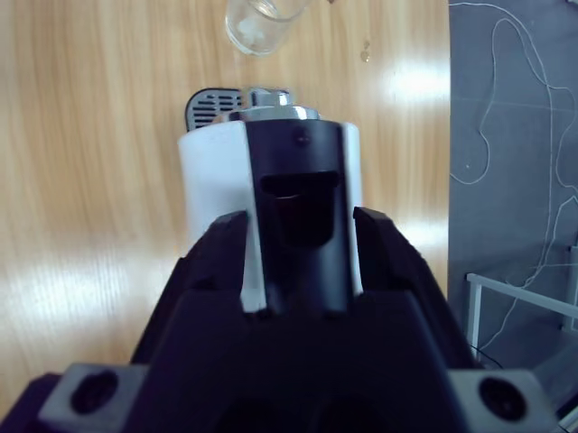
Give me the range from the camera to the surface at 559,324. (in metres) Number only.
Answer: 2.16
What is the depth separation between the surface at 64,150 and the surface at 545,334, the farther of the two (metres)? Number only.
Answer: 1.83
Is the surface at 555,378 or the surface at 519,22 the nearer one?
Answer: surface at 519,22
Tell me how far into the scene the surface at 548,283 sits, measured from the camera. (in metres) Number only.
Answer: 2.02
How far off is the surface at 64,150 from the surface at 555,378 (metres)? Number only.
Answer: 3.55
